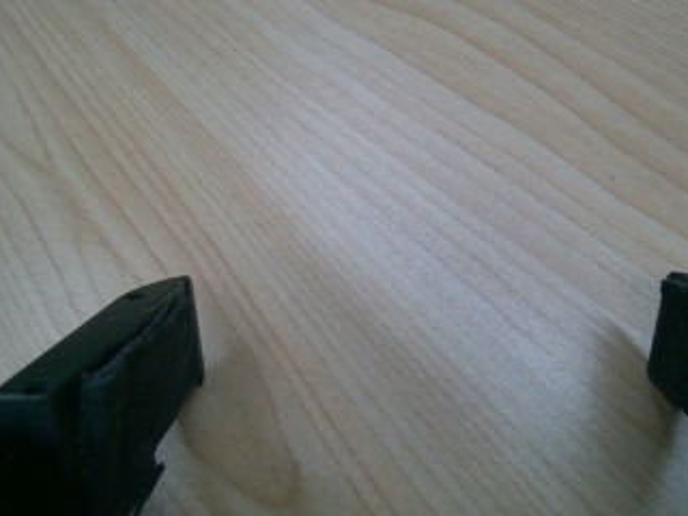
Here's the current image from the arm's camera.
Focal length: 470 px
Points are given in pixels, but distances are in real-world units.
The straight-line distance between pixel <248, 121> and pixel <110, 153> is 36 millimeters.
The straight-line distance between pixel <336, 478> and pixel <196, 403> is 31 millimeters.
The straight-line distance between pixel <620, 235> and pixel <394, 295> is 56 millimeters.
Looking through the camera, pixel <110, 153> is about 125 millimeters away.
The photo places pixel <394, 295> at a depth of 102 millimeters.
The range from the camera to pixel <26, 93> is 137 millimeters.
